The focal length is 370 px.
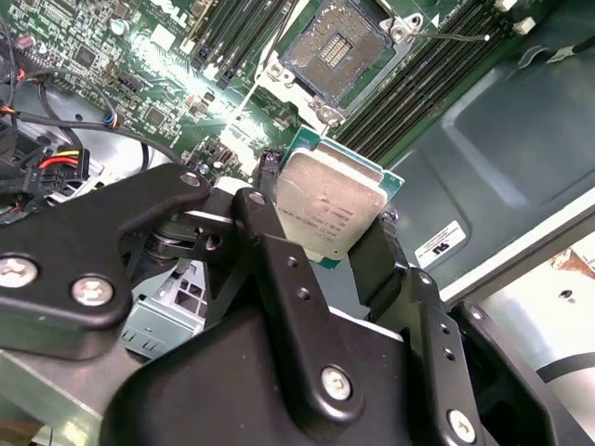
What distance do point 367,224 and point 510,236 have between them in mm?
74

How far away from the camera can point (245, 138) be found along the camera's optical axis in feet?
0.940

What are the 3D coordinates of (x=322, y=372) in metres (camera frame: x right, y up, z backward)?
(0.005, -0.026, -0.064)

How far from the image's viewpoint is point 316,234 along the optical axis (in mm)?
154

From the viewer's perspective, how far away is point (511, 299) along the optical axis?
380 millimetres

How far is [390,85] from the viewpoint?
26.0 cm

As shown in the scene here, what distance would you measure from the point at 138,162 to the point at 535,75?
29.6 centimetres

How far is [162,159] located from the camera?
12.32 inches

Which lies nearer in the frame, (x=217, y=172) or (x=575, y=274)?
(x=217, y=172)

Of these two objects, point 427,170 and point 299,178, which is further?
point 427,170

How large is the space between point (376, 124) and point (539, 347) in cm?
26.3

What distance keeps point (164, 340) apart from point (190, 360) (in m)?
0.264

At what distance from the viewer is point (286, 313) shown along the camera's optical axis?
0.072 metres

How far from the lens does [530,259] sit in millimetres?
158

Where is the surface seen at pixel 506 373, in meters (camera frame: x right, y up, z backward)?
(0.056, -0.041, -0.097)

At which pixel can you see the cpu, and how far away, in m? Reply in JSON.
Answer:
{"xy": [333, 199], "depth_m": 0.145}

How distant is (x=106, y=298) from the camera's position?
0.061 meters
